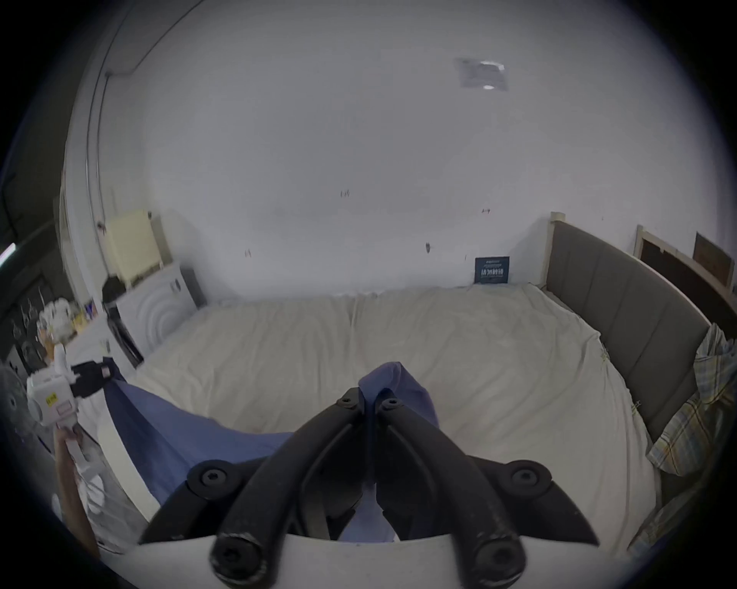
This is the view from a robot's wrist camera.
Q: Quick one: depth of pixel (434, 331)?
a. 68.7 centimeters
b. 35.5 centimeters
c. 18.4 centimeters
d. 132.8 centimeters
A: a. 68.7 centimeters
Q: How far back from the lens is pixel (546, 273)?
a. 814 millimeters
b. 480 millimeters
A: a. 814 millimeters
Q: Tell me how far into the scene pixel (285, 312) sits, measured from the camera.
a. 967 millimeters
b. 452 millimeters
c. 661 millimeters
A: a. 967 millimeters
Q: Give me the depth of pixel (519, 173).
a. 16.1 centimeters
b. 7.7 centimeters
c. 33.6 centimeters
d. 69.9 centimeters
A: d. 69.9 centimeters
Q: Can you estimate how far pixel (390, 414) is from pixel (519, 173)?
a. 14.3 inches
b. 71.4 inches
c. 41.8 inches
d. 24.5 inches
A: c. 41.8 inches
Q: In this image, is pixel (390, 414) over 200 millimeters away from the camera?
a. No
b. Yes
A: a. No
